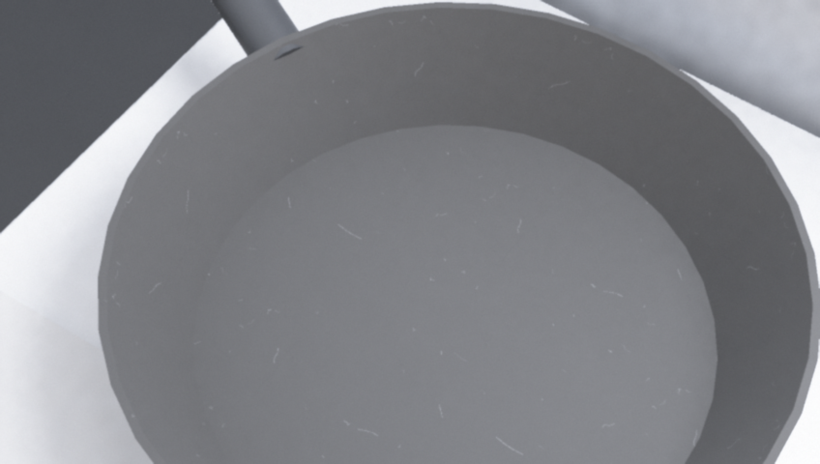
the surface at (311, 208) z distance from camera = 56.1 cm
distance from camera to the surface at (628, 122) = 56.2 cm
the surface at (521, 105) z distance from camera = 57.7 cm
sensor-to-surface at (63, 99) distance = 157.3 cm
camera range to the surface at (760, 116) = 59.5 cm
